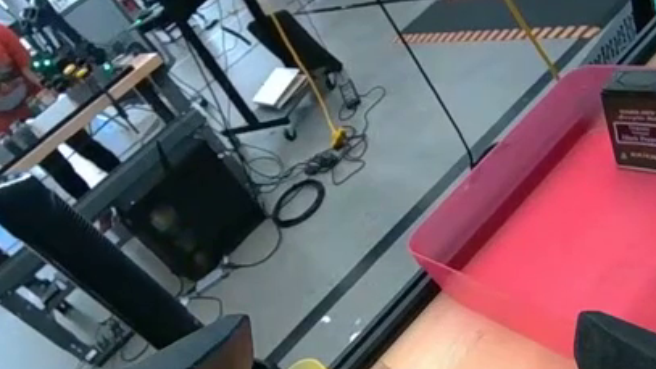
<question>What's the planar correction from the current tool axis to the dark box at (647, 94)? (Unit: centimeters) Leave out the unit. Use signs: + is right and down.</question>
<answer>[21, -3]</answer>
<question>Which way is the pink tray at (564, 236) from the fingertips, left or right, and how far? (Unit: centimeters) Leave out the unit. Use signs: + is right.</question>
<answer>16</answer>
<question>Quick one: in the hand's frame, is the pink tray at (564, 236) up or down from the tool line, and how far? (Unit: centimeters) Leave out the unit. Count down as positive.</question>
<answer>8</answer>
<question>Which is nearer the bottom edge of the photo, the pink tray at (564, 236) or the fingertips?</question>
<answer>the fingertips</answer>
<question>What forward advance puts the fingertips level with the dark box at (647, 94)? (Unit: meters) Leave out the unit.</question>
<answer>0.32</answer>
